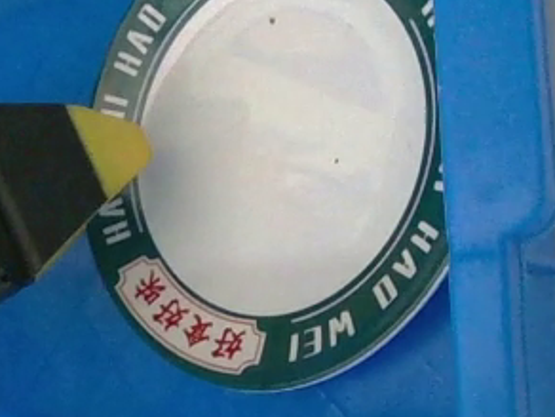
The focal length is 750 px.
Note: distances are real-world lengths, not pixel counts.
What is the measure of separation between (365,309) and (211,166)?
0.289 feet

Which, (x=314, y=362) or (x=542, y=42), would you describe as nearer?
(x=542, y=42)

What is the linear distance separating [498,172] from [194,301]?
0.526 feet

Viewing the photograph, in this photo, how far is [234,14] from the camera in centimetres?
29.2

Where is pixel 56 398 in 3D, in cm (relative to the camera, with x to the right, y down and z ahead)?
(-10.6, 9.1, 34.7)

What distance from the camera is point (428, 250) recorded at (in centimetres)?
22.5

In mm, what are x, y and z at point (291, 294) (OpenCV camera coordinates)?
(5, 30, 258)

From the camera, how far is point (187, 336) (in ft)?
0.922

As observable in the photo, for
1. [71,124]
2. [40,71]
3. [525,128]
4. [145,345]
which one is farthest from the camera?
[40,71]

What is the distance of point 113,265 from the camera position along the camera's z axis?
0.308 metres

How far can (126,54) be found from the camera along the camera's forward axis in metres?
0.314

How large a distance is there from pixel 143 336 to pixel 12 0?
0.192 meters

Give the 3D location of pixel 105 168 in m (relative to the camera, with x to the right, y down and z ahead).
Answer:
(-0.062, -0.014, 0.269)

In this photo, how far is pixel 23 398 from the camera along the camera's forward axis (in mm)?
361

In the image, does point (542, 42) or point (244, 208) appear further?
point (244, 208)

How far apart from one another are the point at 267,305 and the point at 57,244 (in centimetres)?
7.5

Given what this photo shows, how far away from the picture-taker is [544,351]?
19.7cm

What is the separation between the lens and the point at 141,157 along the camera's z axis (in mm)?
284

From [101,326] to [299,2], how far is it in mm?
165

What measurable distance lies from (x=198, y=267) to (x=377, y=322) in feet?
0.266

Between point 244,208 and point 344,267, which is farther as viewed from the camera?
point 244,208

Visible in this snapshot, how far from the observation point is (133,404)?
0.319 meters

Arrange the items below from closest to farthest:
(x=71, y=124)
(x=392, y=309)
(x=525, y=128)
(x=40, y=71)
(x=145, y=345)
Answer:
(x=525, y=128) → (x=392, y=309) → (x=71, y=124) → (x=145, y=345) → (x=40, y=71)
